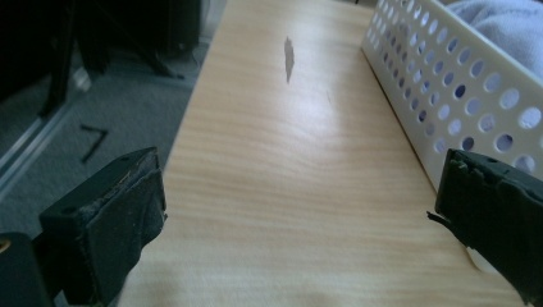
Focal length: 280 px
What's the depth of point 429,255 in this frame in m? 0.139 metres
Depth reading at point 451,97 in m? 0.170 metres
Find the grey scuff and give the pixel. 288,56
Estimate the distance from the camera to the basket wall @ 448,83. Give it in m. 0.173 metres
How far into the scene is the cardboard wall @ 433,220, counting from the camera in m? Not visible
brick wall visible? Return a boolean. False
